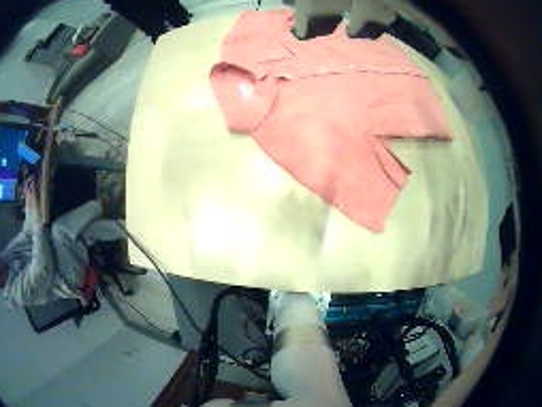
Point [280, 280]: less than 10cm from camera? no
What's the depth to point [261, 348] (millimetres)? 423mm
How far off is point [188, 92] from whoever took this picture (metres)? 0.296m
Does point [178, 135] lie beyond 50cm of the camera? no
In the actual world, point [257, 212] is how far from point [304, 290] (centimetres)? 17.8cm
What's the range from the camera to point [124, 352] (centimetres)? 61.5cm
